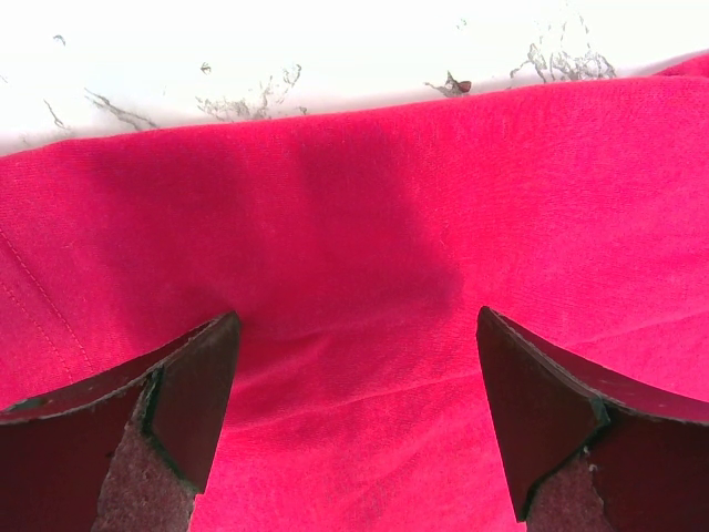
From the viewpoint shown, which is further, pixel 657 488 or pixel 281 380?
pixel 281 380

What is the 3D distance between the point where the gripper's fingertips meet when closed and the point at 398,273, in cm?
2.2

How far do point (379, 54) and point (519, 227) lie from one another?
7.4 cm

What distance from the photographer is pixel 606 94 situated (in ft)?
0.456

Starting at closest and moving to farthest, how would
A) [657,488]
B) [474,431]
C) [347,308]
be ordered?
1. [657,488]
2. [347,308]
3. [474,431]

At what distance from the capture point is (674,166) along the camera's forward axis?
0.509ft

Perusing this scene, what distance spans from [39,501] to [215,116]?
0.106 metres

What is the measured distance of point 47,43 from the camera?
4.68 inches

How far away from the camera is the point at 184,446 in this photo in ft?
0.338

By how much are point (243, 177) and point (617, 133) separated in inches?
4.90

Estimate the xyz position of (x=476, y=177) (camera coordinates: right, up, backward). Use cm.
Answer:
(3.8, 2.9, -14.2)

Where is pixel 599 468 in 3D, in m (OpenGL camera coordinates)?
(0.041, -0.034, -0.073)

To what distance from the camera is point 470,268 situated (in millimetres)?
155

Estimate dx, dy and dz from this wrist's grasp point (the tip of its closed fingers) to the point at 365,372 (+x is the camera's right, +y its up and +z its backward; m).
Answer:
(0.003, -0.021, -0.012)

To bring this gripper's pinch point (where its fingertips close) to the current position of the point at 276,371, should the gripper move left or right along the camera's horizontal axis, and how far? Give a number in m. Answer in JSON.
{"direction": "left", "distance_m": 0.029}

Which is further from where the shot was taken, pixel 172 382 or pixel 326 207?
pixel 326 207

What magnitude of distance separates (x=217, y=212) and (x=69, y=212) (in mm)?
42

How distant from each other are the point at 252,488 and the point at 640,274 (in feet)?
0.580

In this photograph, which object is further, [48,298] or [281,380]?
[281,380]

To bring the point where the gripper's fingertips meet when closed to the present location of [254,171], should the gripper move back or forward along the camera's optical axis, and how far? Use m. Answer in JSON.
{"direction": "back", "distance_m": 0.020}

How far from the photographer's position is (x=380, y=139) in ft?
0.432

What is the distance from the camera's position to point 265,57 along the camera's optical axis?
0.424ft

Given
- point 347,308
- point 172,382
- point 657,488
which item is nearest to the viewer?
point 657,488

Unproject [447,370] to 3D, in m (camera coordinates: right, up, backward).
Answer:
(0.033, -0.040, -0.168)

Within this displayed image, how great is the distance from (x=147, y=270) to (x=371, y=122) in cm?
8.4

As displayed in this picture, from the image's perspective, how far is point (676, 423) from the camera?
0.055m

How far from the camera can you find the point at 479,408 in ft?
0.592
